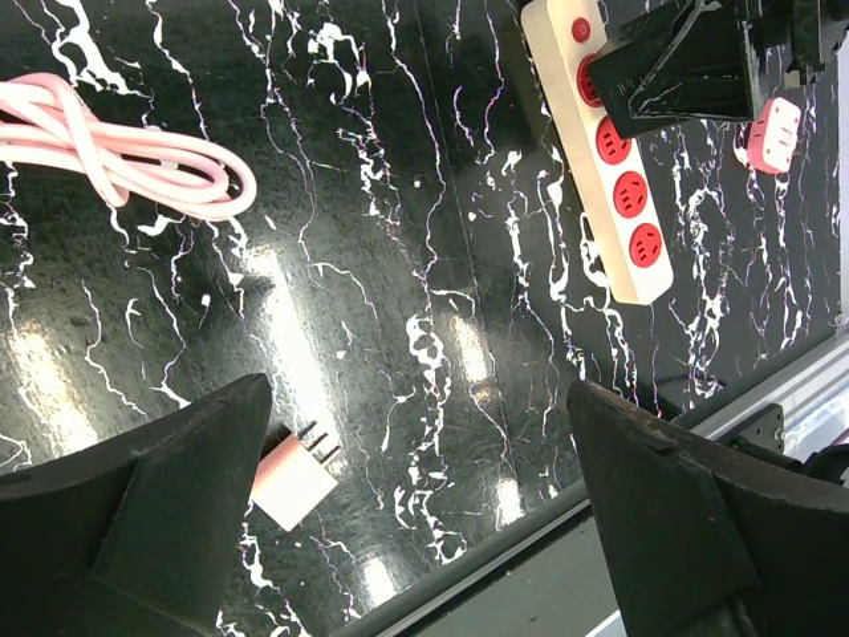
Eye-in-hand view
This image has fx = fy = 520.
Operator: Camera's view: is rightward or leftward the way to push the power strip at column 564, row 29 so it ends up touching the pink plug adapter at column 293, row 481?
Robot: leftward
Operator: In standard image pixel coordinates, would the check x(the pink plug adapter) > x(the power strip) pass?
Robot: no
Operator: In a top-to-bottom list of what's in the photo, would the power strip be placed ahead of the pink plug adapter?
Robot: yes
